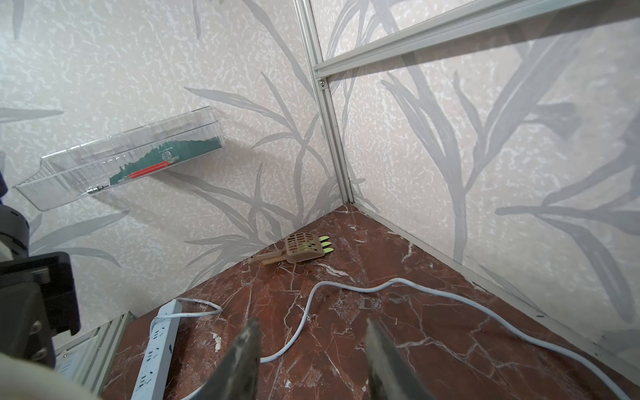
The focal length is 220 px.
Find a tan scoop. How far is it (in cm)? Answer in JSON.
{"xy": [303, 245], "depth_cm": 58.8}
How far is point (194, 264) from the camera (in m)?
0.667
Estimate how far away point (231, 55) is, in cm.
55.1
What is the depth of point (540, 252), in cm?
32.7
